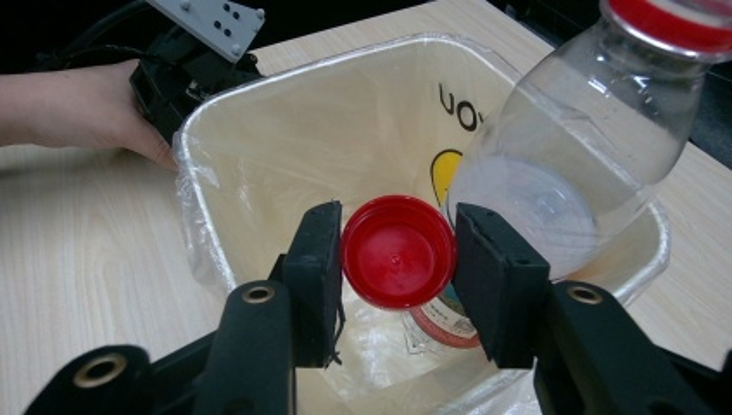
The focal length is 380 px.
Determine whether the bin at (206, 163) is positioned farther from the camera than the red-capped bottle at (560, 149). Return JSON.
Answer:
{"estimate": true}
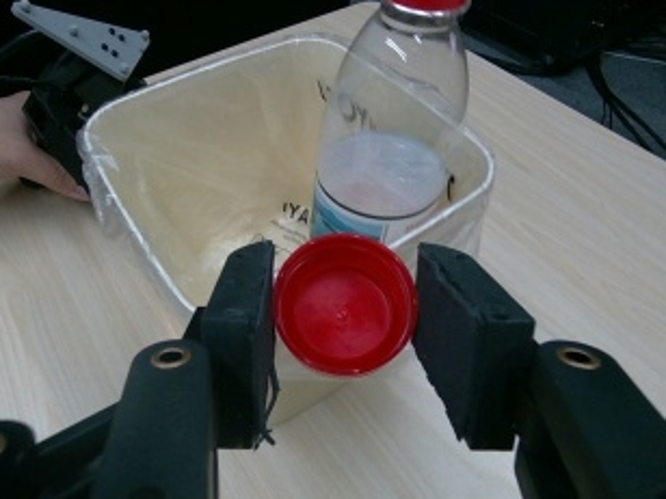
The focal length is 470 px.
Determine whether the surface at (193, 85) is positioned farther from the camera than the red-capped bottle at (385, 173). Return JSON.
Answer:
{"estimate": true}
